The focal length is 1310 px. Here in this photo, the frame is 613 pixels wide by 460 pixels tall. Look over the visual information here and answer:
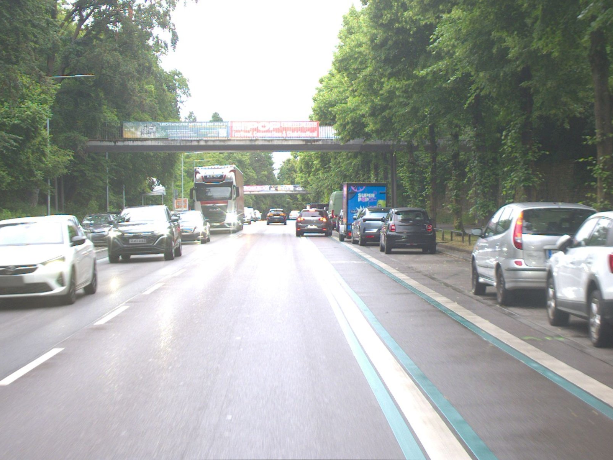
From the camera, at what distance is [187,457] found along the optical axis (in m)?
8.03

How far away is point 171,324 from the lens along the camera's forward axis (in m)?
17.1

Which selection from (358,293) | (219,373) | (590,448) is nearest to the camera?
(590,448)

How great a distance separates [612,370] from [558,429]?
3.42 meters

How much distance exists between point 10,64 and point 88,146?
29.2m

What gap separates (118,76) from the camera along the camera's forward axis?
228 ft

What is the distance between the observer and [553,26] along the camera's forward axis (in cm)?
2835

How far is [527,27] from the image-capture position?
101 ft

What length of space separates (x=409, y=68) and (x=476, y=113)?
2.72 m

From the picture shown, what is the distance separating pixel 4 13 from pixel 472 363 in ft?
98.6

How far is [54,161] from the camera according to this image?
55.7 metres

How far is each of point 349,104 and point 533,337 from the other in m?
54.1

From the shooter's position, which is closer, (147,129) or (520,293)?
(520,293)

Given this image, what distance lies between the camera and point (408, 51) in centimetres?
4400

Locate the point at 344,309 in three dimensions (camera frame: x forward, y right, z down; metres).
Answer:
(19.55, 0.56, 1.17)

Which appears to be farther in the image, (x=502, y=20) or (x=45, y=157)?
(x=45, y=157)

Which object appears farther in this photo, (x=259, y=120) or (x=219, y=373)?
(x=259, y=120)

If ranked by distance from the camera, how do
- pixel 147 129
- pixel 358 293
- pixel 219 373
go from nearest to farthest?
1. pixel 219 373
2. pixel 358 293
3. pixel 147 129

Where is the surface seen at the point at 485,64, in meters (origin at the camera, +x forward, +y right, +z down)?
(36.63, 4.99, -4.58)

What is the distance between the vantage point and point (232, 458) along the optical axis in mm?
8079

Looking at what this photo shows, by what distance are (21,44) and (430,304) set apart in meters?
23.0

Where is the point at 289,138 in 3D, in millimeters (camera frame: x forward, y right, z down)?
(74056, -988, -5117)

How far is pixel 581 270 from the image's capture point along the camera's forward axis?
1585 centimetres
